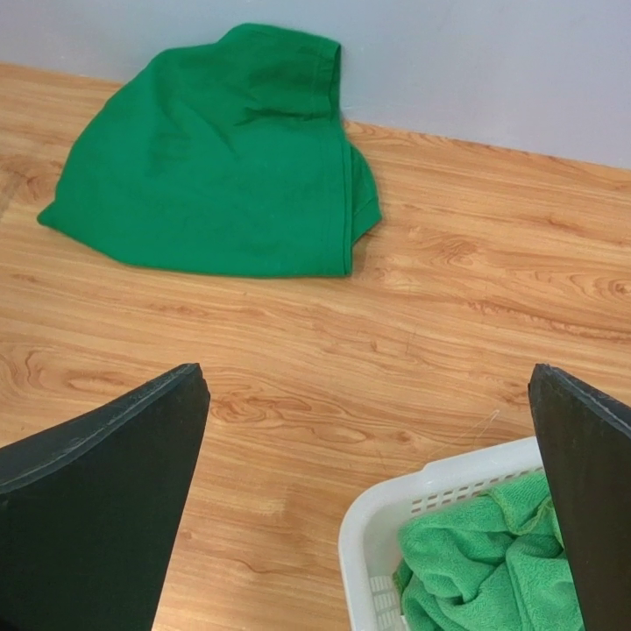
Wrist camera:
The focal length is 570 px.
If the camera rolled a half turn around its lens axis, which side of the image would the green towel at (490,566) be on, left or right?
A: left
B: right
A
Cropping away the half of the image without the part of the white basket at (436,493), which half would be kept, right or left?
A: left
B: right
B
